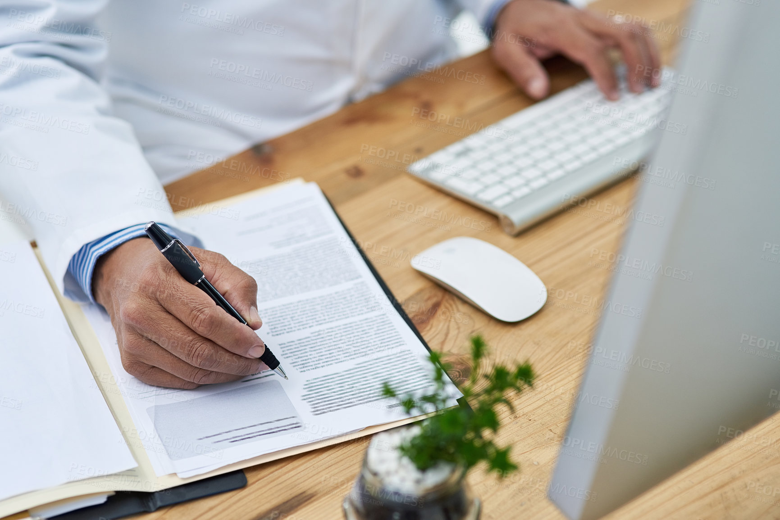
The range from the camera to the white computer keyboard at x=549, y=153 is 86.9 cm.
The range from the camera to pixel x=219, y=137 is 102.6 cm.
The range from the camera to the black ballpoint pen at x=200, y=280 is 67.4 cm.
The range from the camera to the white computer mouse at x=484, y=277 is 74.5 cm.
